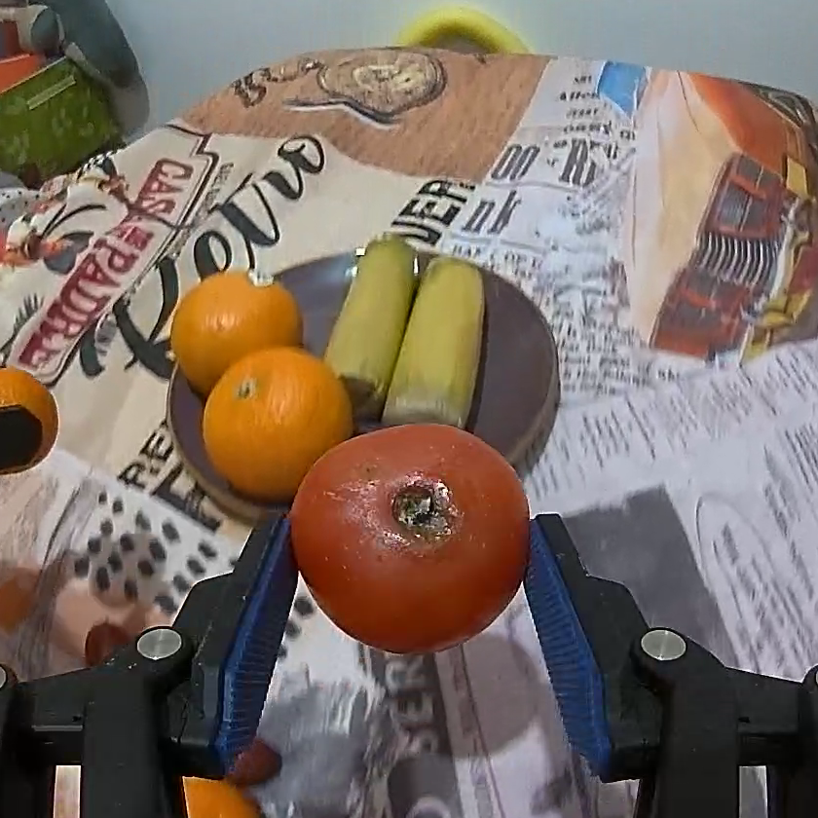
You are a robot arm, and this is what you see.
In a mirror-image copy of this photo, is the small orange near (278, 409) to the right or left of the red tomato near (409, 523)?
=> right
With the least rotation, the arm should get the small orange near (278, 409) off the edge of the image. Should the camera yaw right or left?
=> right
